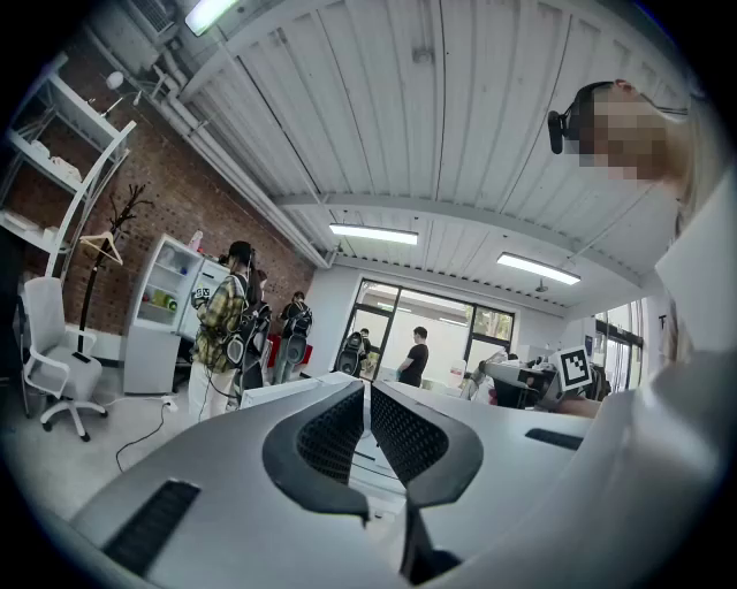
Q: How far apart are the point at (420,152) and the point at (375,204) in real space, point to point?
A) 1.8 meters
B) 2.8 meters
C) 0.8 meters
D) 1.2 meters
A: C
Q: What is the Euclidean distance between the point at (483,169) and the point at (449,351)?
A) 3.3 meters
B) 5.5 meters
A: A
Q: What is the distance between the camera and the point at (349,255)?
A) 2.6 meters
B) 4.1 meters
C) 6.4 meters
A: B
